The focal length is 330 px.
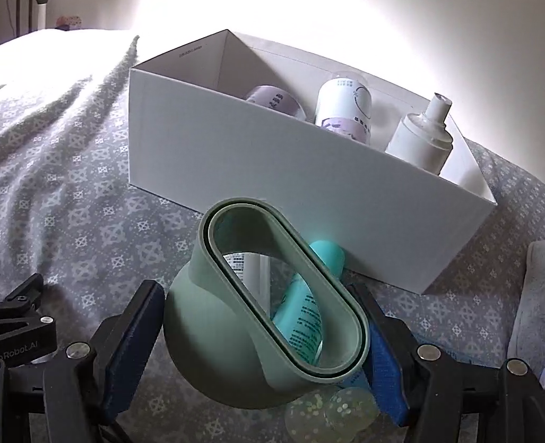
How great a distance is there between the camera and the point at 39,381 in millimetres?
59

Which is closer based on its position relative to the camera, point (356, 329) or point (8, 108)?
point (356, 329)

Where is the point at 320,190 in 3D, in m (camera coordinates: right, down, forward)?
(0.034, -0.022, 0.230)

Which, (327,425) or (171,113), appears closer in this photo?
(327,425)

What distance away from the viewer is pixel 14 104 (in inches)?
12.35

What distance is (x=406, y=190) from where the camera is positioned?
0.21m

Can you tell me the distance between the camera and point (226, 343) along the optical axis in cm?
9.7

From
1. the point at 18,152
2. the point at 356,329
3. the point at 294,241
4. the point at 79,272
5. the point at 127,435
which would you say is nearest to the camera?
the point at 356,329

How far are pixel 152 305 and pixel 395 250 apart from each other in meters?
0.20

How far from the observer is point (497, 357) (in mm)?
234

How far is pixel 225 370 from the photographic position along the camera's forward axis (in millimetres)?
98

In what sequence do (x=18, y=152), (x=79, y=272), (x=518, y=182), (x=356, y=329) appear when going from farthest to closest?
(x=518, y=182) > (x=18, y=152) > (x=79, y=272) > (x=356, y=329)

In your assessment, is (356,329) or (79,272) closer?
(356,329)

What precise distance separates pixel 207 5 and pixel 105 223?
1.14 metres

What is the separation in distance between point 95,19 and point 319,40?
39.24 inches

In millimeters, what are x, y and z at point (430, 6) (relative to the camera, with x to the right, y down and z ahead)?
(575, -733, 869)

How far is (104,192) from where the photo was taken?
0.850 feet

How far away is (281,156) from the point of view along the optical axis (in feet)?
0.72

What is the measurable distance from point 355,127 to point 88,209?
24.7 cm

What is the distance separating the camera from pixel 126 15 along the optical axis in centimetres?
108.1

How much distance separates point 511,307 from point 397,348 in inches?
12.34

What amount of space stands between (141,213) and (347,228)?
0.17 m

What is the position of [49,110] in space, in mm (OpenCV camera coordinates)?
(-271, -134, 316)
